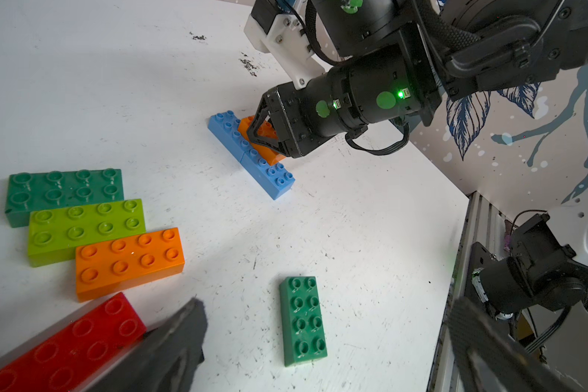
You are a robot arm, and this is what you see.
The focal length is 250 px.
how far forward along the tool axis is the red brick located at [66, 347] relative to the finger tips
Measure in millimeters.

23 millimeters from the fingertips.

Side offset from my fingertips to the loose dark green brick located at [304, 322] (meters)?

It comes to 0.020 meters left.

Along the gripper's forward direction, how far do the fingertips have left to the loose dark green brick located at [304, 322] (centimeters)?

Looks like 7.5 centimeters.

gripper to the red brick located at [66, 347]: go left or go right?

It's left for the red brick located at [66, 347].

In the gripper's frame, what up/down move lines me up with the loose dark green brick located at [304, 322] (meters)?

You'd move 0.124 meters down.

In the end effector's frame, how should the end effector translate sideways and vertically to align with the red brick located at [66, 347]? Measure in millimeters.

It's 150 millimeters left and 64 millimeters down.

